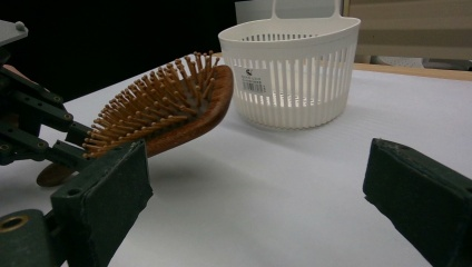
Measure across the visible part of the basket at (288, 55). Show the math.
Actual size ~ 13.2 cm
Edges: (228, 64), (352, 64)
Size in the image = 352 - 228 = 124 px
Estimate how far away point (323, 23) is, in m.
0.29
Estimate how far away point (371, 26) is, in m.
1.24
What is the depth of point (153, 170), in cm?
25.1
